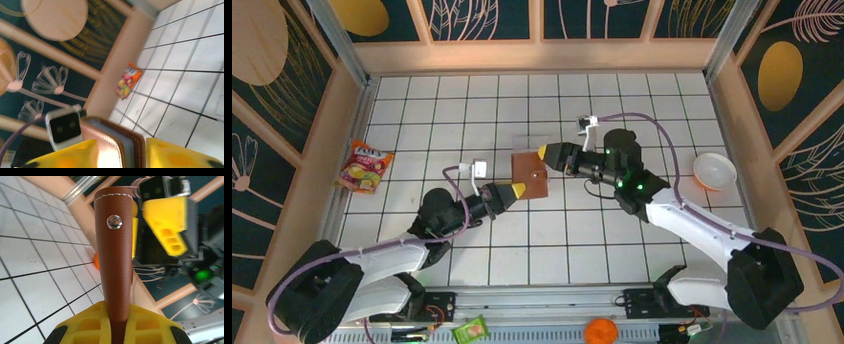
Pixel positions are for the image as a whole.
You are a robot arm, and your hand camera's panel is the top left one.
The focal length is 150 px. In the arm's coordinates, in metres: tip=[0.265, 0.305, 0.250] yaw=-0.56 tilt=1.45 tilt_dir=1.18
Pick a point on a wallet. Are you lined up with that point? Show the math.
Wallet: pixel (129, 146)
Going straight down, the gripper lands at: (122, 147)
Error right in the image ~ 0.001 m
Error up in the image ~ 0.003 m
Image right, in the arm's axes = (cos(yaw), sin(yaw)) = (cos(-0.56), sin(-0.56)) = (0.847, -0.531)
Image up, in the arm's axes = (-sin(yaw), cos(yaw)) = (0.531, 0.847)
Move = error right * image right + error up * image up = 0.001 * (0.847, -0.531) + 0.003 * (0.531, 0.847) = (0.002, 0.002) m
Target = tip + move = (0.265, 0.305) + (0.002, 0.002) = (0.267, 0.307) m
Length of the move = sqrt(0.002**2 + 0.002**2) = 0.003 m
Lined up (within 0.02 m)? 0.003 < 0.02, so yes
